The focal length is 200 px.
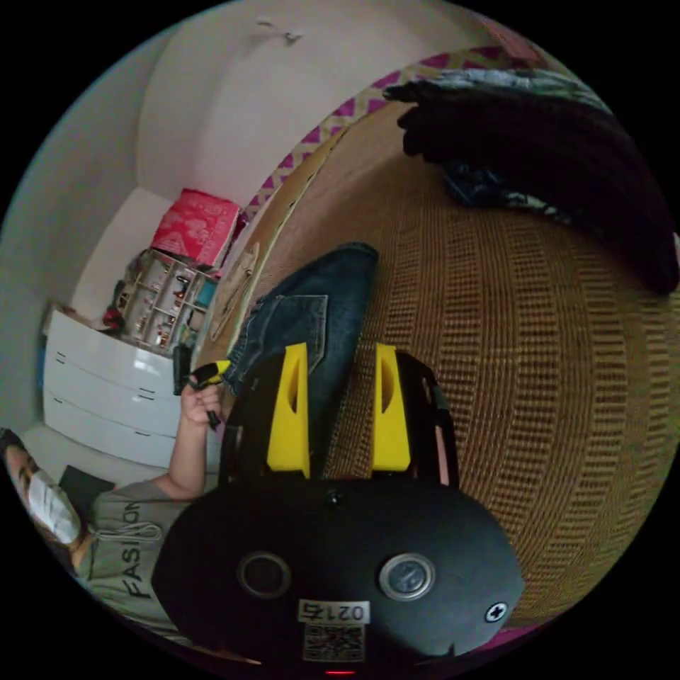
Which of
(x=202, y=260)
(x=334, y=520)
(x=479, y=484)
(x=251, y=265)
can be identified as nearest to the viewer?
(x=334, y=520)

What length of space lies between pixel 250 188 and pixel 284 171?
1.793ft

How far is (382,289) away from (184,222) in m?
2.840

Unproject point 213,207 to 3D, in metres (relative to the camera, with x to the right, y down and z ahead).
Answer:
(-1.574, -1.692, 1.823)

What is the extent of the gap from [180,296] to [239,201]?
1.407 meters

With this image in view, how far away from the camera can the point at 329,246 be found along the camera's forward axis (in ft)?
1.138

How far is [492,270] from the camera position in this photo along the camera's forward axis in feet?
0.426

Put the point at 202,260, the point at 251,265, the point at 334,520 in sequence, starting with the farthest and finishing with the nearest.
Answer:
1. the point at 202,260
2. the point at 251,265
3. the point at 334,520

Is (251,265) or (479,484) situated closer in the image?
(479,484)

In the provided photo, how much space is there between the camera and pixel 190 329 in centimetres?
213.3

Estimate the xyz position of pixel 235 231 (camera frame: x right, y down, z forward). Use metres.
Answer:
(-1.335, -1.438, 2.088)

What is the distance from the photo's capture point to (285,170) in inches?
56.61

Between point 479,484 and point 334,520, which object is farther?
point 479,484

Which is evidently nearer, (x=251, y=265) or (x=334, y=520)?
(x=334, y=520)

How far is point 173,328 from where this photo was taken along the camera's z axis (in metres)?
1.980

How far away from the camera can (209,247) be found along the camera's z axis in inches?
74.93

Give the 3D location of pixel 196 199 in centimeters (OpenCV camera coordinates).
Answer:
(-181.6, -182.9, 170.8)

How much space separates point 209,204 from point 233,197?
12.89 inches

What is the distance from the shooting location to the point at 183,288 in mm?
2077

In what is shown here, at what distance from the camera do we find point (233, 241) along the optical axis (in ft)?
6.911

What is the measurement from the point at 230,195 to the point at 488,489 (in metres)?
2.954

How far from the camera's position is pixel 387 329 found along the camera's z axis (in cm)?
19.3

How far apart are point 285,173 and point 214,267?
1.315 m
